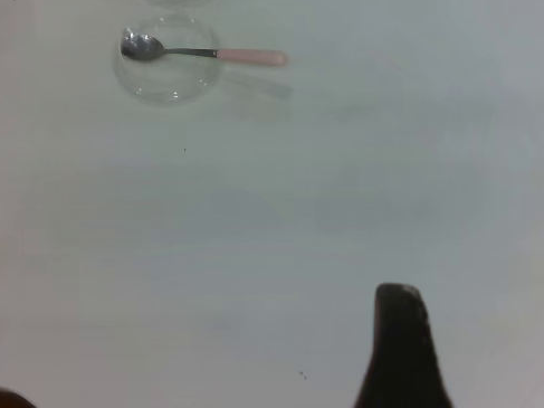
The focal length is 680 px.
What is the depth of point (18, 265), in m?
0.475
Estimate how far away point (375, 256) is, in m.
0.476
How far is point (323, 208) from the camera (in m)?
0.493
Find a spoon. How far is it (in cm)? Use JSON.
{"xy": [141, 47], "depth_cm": 56.1}
